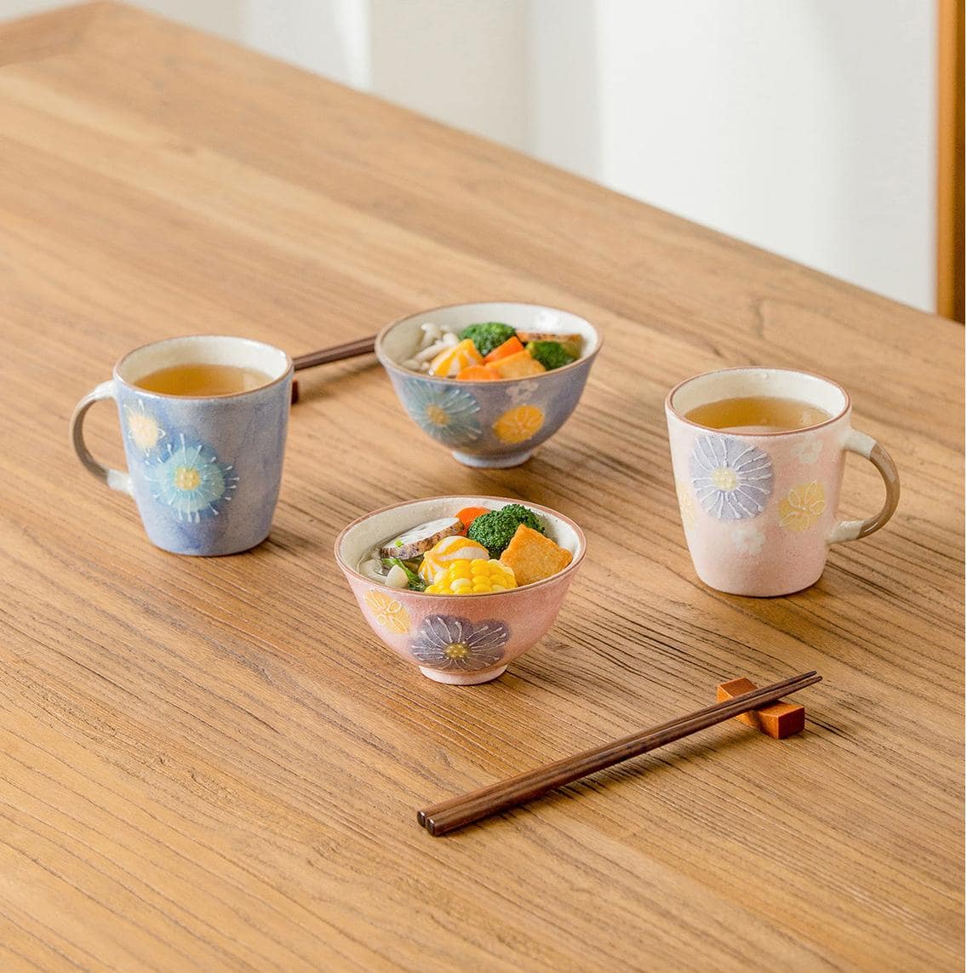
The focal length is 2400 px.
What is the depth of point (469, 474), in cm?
129.5
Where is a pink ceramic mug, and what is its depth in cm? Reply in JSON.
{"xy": [767, 483], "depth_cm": 113.1}
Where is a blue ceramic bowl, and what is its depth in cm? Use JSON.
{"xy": [488, 403], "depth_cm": 125.2}
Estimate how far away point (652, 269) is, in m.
1.538
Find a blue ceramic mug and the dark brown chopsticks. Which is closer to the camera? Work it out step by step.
Blue ceramic mug: at (197, 444), depth ≈ 118.7 cm
Dark brown chopsticks: at (594, 759), depth ≈ 102.9 cm
Compare the depths: 102.9 < 118.7
Closer: dark brown chopsticks
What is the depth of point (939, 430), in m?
1.326
